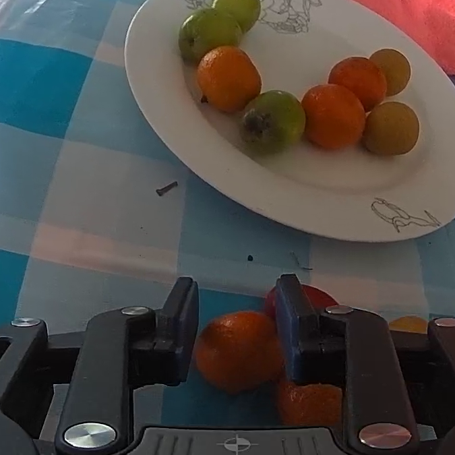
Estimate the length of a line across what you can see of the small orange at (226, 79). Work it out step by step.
Actual size ≈ 2.8 cm
Edges: (203, 95), (252, 62)
Apparent size = √((252 - 203)² + (95 - 62)²) = 59 px
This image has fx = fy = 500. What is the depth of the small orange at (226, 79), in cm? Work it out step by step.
Distance = focal length × actual size / apparent size = 500 × 2.8 / 59 = 23.7 cm
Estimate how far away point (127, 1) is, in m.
0.286
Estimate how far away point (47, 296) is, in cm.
16.9
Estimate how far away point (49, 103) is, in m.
0.221
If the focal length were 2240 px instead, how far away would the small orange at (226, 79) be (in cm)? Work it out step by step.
Distance = focal length × actual size / apparent size = 2240 × 2.8 / 59 = 106.3 cm
